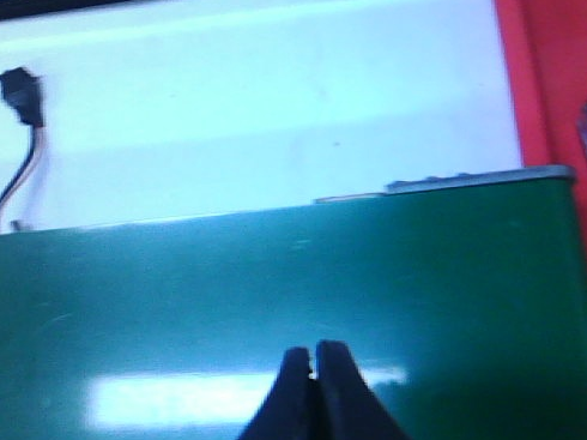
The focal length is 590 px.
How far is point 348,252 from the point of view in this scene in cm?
25.2

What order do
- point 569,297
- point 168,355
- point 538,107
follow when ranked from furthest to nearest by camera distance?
point 538,107 → point 168,355 → point 569,297

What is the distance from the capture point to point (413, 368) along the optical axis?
23.3cm

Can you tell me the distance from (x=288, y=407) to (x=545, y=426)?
0.17 m

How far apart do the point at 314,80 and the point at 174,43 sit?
9.7 centimetres

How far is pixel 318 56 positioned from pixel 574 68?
0.15 metres

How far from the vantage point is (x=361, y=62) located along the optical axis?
35.6 centimetres

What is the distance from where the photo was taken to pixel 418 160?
33.2 cm

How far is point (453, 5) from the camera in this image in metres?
0.35

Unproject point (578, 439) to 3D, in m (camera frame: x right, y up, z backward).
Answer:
(0.105, -0.081, -0.214)

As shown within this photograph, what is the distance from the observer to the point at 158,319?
0.26 metres

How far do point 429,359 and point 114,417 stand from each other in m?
0.13

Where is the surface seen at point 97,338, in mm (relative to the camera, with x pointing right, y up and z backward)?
(-86, -52, -262)

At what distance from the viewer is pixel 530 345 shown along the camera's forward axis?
227mm

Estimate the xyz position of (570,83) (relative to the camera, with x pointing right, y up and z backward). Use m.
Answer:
(0.154, 0.076, -0.327)

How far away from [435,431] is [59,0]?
0.36m

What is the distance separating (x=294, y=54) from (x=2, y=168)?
19.7 cm

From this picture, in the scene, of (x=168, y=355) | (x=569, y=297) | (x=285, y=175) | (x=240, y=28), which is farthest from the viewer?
(x=240, y=28)

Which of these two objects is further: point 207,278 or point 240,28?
point 240,28

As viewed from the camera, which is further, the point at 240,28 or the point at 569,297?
the point at 240,28

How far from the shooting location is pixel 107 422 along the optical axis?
0.25 metres

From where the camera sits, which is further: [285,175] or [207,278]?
[285,175]

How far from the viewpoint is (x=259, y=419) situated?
85 millimetres
